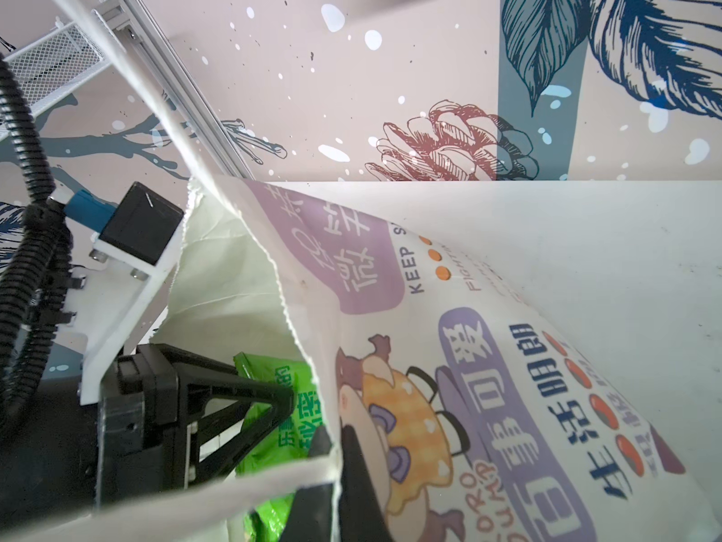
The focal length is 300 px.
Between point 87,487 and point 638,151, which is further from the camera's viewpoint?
point 638,151

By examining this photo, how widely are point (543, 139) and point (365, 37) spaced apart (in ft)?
0.882

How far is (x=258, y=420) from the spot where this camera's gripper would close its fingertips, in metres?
0.103

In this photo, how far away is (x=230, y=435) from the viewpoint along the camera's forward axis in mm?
191

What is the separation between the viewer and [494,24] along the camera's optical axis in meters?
0.351

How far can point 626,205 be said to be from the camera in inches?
15.02

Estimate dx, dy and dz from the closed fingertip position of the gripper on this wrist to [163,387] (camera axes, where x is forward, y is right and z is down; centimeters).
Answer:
(2.9, -7.6, -0.2)

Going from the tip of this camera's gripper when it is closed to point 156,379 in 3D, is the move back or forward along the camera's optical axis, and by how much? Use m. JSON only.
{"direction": "forward", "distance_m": 0.030}

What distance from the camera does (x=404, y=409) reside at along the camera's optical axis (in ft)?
0.390

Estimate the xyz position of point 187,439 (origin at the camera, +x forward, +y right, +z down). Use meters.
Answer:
(0.133, -0.079, 0.072)

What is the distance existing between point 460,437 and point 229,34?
23.58 inches

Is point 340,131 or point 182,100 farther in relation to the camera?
point 182,100

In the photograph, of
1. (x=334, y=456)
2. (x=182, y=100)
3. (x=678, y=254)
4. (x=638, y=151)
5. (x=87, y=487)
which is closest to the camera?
(x=334, y=456)

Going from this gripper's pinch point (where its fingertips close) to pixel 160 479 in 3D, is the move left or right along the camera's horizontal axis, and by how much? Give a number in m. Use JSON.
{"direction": "left", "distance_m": 0.075}

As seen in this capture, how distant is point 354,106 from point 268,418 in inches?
17.91

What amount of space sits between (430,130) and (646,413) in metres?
0.389

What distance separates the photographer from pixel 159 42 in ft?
1.664

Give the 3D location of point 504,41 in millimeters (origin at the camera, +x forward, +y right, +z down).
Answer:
(359, 162, -246)

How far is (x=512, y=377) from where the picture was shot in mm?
166

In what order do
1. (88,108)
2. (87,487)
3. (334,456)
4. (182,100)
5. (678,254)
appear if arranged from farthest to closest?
(182,100) > (88,108) > (678,254) > (87,487) > (334,456)

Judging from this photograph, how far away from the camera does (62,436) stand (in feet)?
0.368

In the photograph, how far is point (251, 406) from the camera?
0.640ft

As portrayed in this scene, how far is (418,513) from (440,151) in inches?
18.63

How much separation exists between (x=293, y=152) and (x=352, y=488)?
62.2 cm

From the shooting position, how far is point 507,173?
471 mm

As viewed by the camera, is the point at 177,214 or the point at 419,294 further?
the point at 419,294

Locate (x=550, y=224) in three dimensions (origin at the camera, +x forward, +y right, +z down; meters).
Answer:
(0.398, 0.233, -0.055)
